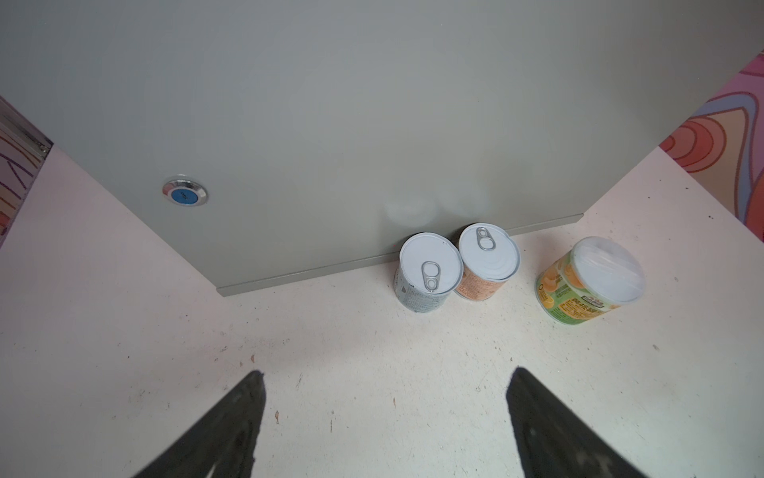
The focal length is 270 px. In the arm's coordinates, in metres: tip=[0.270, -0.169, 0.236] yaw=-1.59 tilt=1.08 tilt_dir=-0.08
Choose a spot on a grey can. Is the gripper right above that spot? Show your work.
Grey can: pixel (431, 267)
Where the gripper would land: (359, 420)
Offset right in the picture ≈ 0.073 m
Offset up in the picture ≈ 0.134 m
Picture right, in the arm's axes = (cos(yaw), sin(yaw)) = (cos(-1.59), sin(-1.59)) = (-0.019, -1.000)
Picture up, in the arm's axes = (-sin(yaw), cos(yaw)) = (1.000, -0.019)
Move = offset right * picture right + offset up * picture up = 0.073 * (-0.019, -1.000) + 0.134 * (1.000, -0.019) = (0.133, -0.076) m
New position = tip + move = (0.270, -0.169) + (0.133, -0.076) = (0.403, -0.245) m
Distance to move = sqrt(0.133^2 + (-0.076)^2) = 0.153 m
Lined up (within 0.02 m)? 0.153 >= 0.02, so no
